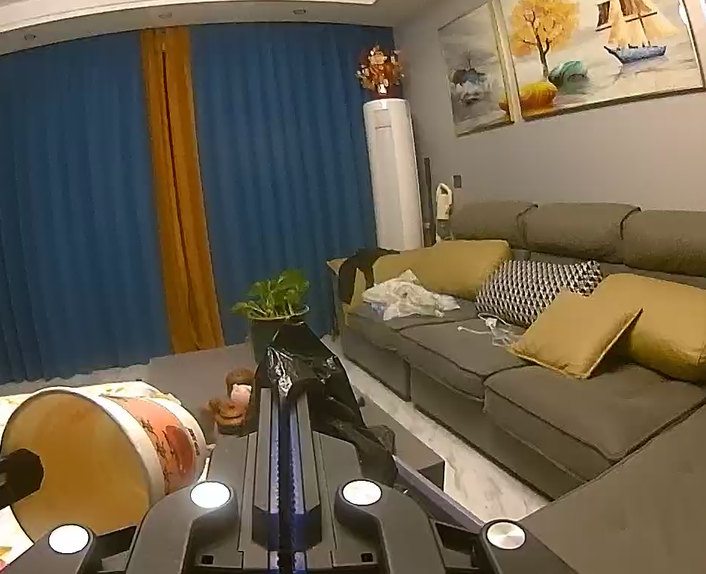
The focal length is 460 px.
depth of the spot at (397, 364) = 2.17 m
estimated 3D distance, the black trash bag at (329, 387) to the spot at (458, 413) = 1.71 m
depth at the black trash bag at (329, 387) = 0.12 m
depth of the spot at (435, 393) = 1.87 m
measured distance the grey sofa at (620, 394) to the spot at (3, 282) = 3.46 m
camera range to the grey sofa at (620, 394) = 1.20 m
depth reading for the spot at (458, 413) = 1.71 m
